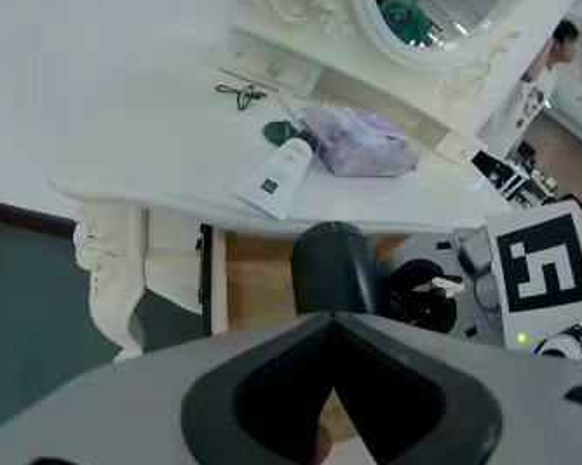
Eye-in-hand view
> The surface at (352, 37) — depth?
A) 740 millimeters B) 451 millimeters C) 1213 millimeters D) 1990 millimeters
B)
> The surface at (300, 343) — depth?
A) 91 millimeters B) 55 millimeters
A)
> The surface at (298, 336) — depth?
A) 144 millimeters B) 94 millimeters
B)
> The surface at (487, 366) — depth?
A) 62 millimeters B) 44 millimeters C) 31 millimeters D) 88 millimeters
A)
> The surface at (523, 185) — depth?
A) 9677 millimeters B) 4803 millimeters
B)
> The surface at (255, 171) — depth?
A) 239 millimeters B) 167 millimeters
A)
